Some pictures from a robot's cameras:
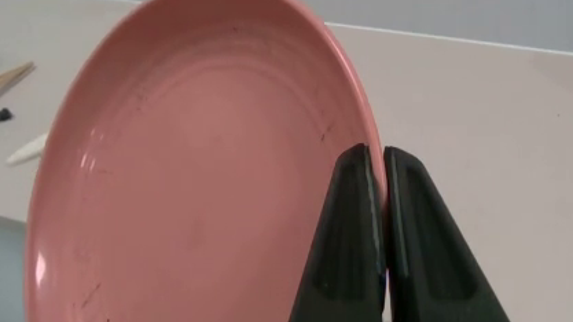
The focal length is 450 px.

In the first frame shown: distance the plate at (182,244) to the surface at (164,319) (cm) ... 3
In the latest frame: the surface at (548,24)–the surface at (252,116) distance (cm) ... 66
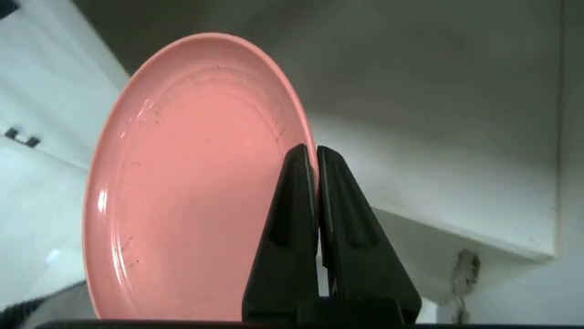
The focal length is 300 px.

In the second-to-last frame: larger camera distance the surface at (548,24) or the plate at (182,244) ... surface at (548,24)
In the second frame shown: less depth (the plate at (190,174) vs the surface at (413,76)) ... plate at (190,174)
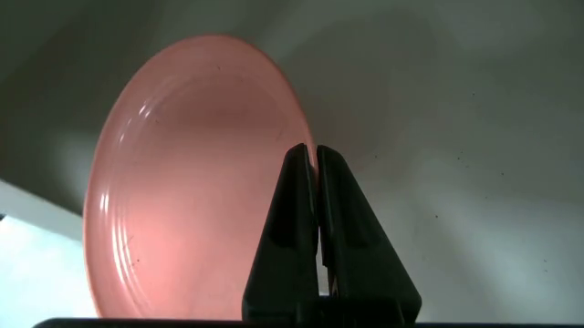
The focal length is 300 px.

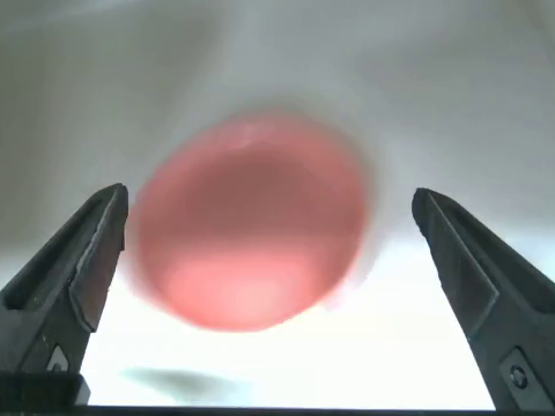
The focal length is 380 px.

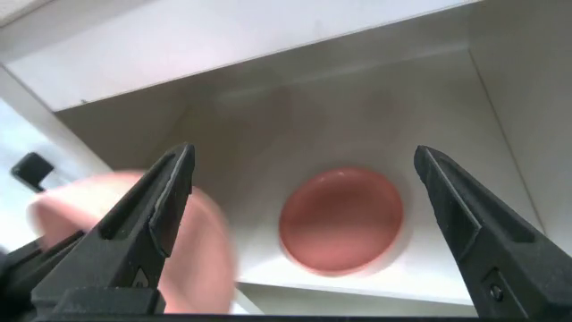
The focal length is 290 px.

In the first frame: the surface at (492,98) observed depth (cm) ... 57
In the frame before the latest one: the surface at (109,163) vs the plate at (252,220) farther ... surface at (109,163)
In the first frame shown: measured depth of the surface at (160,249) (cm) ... 19
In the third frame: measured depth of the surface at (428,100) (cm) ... 23
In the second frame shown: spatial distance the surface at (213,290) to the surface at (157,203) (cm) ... 7
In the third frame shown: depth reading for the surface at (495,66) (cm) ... 23
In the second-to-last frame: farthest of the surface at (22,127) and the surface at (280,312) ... surface at (22,127)
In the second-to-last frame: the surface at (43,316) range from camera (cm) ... 7
